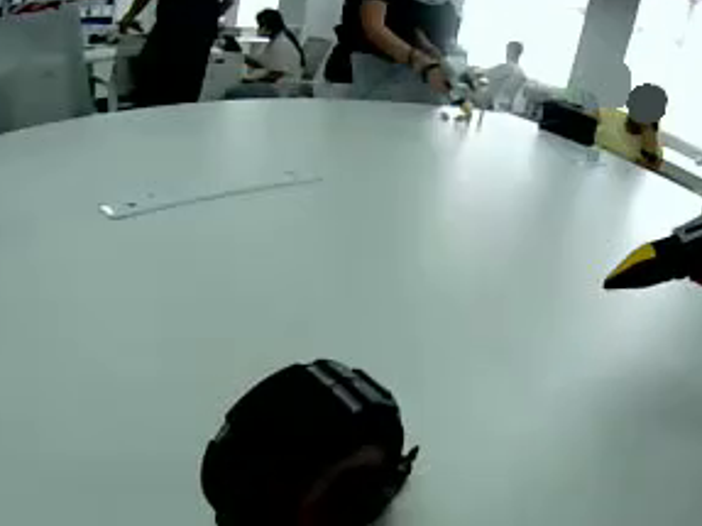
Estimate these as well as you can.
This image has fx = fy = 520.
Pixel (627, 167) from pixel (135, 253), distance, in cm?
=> about 174.1 centimetres
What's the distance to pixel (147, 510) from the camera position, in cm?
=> about 22.2 centimetres
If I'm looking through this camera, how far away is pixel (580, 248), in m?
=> about 0.691 metres
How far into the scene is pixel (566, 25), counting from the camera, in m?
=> about 5.227 metres
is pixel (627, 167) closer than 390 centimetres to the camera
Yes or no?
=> yes
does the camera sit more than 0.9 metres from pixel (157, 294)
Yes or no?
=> no
